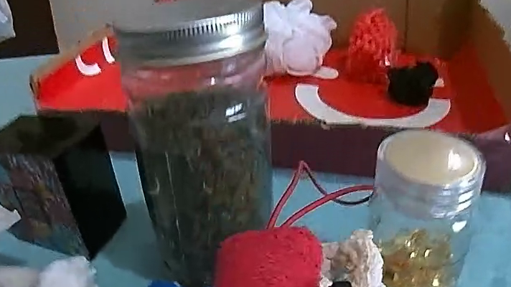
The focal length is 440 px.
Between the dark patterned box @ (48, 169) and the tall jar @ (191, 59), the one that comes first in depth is the tall jar.
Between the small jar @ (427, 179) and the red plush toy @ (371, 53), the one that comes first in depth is the small jar.
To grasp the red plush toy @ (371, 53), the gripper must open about 4.4cm.
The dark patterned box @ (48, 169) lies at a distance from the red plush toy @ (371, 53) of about 29.4cm.
